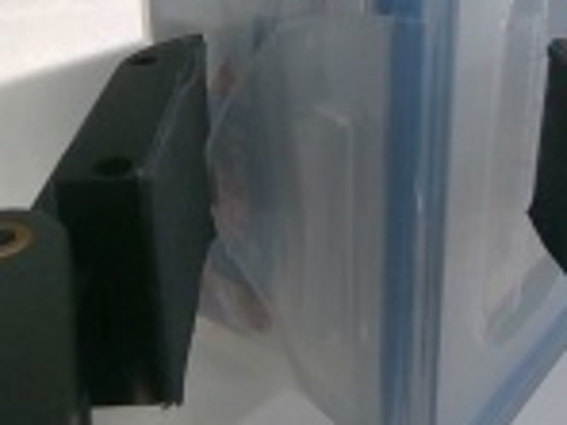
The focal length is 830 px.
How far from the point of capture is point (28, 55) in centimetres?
27.0

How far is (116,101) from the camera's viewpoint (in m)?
0.09

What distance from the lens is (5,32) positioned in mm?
265

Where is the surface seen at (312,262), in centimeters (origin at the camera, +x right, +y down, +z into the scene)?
(0.4, 0.7, 12.0)

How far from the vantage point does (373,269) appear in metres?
0.11

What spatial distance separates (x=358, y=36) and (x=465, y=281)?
0.05 metres

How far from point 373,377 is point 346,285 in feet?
0.05

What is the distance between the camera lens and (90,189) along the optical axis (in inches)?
3.15

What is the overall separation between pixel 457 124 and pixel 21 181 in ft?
0.64

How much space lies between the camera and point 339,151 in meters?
0.10

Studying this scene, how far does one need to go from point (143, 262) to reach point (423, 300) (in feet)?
0.14

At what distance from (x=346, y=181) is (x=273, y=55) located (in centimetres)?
2.0

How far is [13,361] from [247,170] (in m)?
0.07

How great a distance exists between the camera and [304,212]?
11.6 cm

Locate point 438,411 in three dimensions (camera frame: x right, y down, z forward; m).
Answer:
(0.025, 0.031, 0.134)

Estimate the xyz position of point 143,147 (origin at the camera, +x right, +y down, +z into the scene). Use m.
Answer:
(-0.014, -0.007, 0.084)

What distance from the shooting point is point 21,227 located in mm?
77

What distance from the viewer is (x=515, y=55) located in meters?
0.12
